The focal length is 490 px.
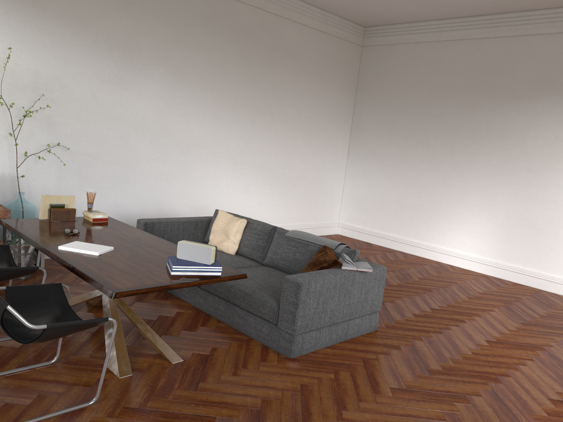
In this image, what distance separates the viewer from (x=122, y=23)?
6004 mm

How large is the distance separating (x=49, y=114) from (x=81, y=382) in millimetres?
3588

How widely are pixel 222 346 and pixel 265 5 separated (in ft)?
18.2

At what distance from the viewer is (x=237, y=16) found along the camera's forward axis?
7156 mm

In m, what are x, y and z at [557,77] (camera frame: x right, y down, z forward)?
(3.92, -2.06, 6.93)

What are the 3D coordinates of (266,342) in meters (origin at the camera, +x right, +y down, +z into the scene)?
(-0.13, 1.02, 4.12)

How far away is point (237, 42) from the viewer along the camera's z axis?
725 cm

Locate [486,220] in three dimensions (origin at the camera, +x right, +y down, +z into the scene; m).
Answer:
(3.25, -0.02, 7.71)

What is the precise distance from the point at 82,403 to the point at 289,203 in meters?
6.05

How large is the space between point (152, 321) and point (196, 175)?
10.7ft

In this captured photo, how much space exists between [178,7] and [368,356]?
5.08 m

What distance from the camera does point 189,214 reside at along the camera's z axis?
7.25m

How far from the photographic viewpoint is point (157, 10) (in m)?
6.28

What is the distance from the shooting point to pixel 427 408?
339cm

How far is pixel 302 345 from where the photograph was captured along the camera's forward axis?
399 centimetres

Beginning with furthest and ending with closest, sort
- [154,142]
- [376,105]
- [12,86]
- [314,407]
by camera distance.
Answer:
[376,105] > [154,142] > [12,86] > [314,407]

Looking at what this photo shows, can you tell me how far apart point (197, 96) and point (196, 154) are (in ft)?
2.69

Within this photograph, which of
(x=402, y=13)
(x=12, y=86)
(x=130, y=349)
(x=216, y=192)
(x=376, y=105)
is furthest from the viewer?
(x=376, y=105)

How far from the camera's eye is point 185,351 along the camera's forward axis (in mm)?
3849

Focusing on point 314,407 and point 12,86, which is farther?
point 12,86

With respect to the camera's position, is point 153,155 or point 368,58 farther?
point 368,58

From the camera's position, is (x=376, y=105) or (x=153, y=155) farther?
(x=376, y=105)

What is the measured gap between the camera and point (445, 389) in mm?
3701
